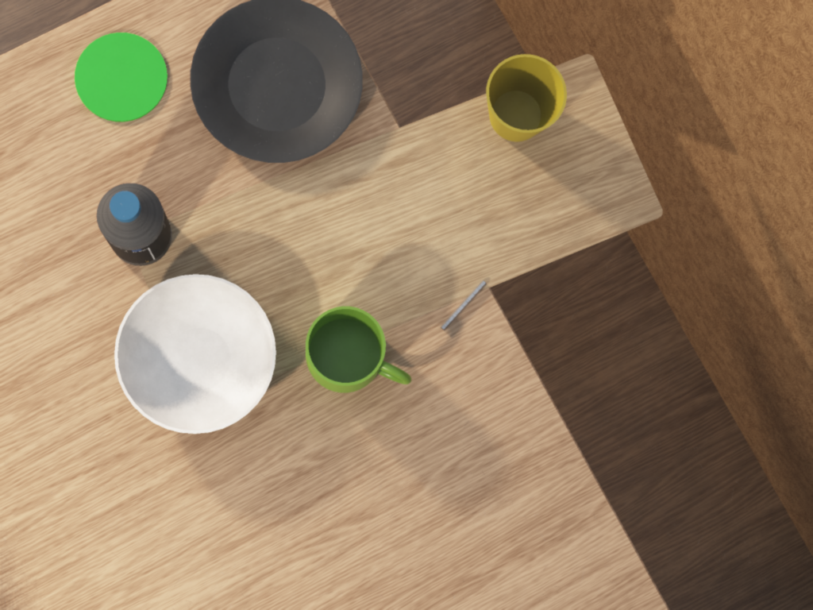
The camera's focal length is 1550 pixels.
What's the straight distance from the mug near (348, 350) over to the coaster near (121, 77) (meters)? 0.40 meters
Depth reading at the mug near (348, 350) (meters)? 1.71 meters
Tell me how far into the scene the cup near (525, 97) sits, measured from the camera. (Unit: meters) 1.77 meters
